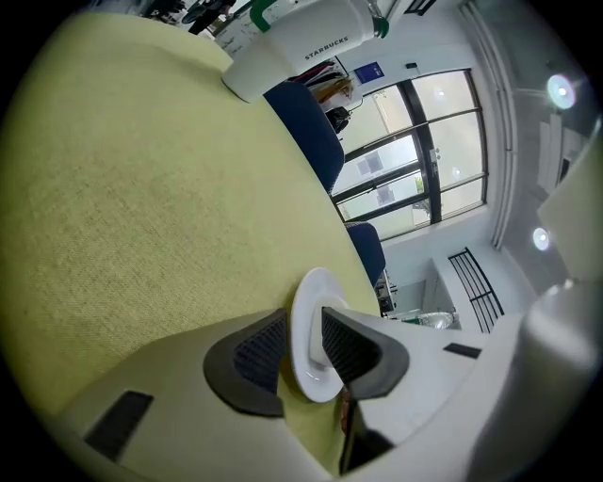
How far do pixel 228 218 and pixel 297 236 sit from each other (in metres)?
0.096

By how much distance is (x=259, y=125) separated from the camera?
182mm

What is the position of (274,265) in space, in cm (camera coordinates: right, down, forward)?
(-2.7, 2.4, 13.0)

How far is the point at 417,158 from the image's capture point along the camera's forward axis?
7.872 ft

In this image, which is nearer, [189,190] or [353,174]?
[189,190]

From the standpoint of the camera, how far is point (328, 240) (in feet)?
0.919

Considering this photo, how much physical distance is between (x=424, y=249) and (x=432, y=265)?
988 mm

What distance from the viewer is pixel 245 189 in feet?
0.410

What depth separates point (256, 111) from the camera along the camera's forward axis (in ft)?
0.617

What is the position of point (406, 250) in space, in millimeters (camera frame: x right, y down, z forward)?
(2971, 315, 3607)

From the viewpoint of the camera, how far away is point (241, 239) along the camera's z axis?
0.107 metres

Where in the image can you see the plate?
(308,300)

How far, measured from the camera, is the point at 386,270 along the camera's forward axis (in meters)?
4.177

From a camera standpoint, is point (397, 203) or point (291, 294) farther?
point (397, 203)

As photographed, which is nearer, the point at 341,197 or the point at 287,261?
the point at 287,261

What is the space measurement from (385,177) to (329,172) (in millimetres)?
3276

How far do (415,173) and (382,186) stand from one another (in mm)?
884

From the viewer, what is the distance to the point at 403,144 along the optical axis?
232.4 cm
